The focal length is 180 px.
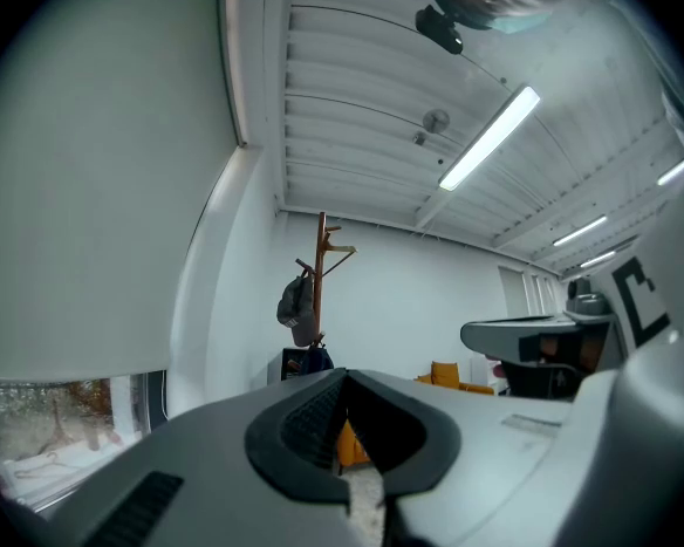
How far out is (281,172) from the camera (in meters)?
1.72

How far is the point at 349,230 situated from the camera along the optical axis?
94.96 inches

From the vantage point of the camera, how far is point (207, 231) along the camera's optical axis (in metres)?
0.92

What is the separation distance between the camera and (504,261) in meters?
2.95

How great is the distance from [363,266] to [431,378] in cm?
165.6

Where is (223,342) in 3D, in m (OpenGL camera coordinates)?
(-0.720, -0.413, -0.904)

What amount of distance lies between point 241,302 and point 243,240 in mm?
469

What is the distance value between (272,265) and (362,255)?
113.7cm

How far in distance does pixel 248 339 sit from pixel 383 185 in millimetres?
2236

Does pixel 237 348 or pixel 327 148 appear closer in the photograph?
pixel 237 348

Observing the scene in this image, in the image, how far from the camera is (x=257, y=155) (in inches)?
48.15

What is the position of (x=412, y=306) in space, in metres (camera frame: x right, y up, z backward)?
(0.922, -0.422, -2.186)

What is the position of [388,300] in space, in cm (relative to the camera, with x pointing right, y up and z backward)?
(57.7, -33.4, -214.7)

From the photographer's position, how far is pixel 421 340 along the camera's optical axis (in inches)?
80.49

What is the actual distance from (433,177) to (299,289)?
2.10 meters

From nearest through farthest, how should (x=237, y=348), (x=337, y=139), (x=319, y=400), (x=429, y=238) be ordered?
(x=319, y=400) < (x=237, y=348) < (x=337, y=139) < (x=429, y=238)

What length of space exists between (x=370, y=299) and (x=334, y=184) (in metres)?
1.49

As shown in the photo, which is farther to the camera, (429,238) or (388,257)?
(429,238)

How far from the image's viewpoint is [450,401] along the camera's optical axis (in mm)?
56

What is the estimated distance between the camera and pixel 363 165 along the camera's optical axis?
1802 mm

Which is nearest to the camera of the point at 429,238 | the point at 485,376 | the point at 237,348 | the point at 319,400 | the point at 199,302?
the point at 319,400

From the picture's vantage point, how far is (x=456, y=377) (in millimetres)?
1787

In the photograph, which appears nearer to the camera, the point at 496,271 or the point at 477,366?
the point at 477,366
